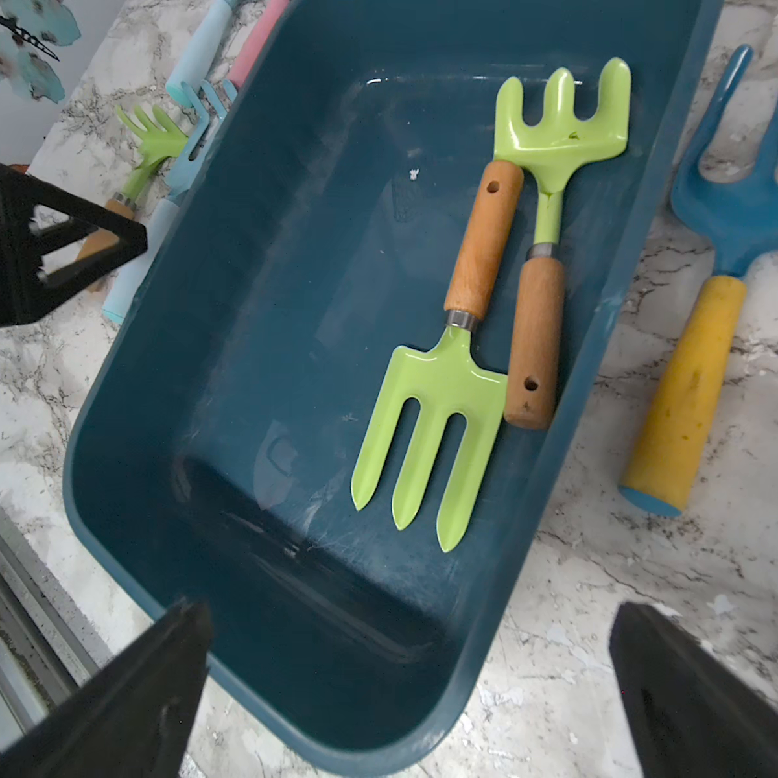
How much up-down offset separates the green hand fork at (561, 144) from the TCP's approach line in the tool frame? Up 9.2 cm.
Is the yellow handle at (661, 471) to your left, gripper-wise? No.
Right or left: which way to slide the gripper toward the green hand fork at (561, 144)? Right.
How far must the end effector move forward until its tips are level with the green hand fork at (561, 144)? 19.2 cm.
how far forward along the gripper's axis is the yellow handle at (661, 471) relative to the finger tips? 8.2 cm.
